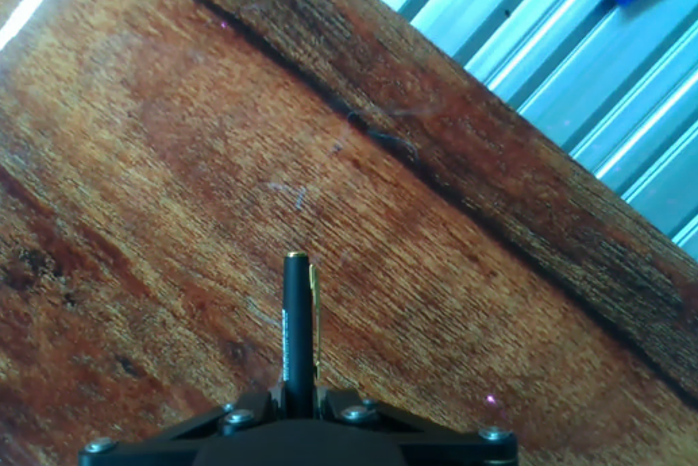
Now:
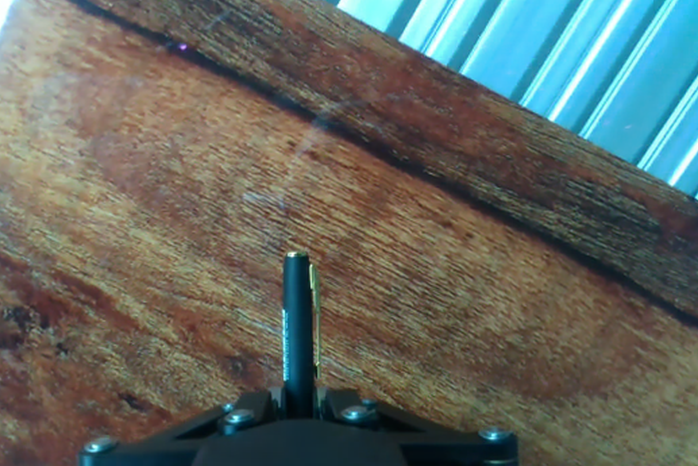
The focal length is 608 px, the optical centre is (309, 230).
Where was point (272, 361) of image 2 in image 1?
[271, 354]
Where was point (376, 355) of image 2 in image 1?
[375, 371]
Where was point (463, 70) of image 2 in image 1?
[521, 111]
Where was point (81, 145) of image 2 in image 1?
[131, 106]
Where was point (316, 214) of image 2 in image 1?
[347, 221]
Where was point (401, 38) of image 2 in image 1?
[467, 66]
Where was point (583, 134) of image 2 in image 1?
[626, 198]
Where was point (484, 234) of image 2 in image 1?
[507, 275]
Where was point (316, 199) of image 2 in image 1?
[350, 206]
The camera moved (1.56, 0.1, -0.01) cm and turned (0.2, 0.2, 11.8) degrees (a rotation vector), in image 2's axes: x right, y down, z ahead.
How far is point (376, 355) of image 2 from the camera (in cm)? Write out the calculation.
Match in image 1: (375, 371)
Lens distortion: small
Without the rotation = (375, 371) rotated by (-0.2, -0.2, -11.8) degrees = (401, 357)
Disparity in x = 401 - 376 = 25 px
Pixels from centre = 401 - 309 = 92 px
Depth = (focal length * move right - pixels from centre * move ahead) / disparity = (608 * 1.56 - 92 * (-0.01)) / 25 = (948.48 - (-0.92)) / 25 = 949.4 / 25 = 38.0 cm
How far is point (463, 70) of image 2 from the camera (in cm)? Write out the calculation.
Match in image 1: (521, 111)
Lens distortion: small
Without the rotation = (521, 111) rotated by (-0.2, -0.2, -11.8) degrees = (490, 73)
Disparity in x = 490 - 463 = 27 px
Pixels from centre = 490 - 309 = 181 px
Depth = (focal length * move right - pixels from centre * move ahead) / disparity = (608 * 1.56 - 181 * (-0.01)) / 27 = (948.48 - (-1.81)) / 27 = 950.29 / 27 = 35.2 cm
